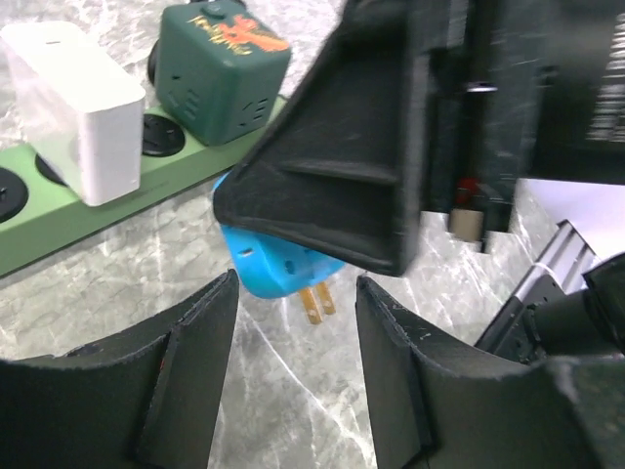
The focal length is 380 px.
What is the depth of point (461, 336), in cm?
33.8
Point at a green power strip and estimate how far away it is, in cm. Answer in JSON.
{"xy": [55, 220], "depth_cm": 17.8}
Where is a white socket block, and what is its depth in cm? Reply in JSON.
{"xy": [79, 102], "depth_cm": 14.0}
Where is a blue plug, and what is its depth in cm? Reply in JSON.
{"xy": [274, 268], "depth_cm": 14.5}
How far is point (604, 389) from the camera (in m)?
0.032
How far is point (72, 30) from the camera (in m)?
0.163
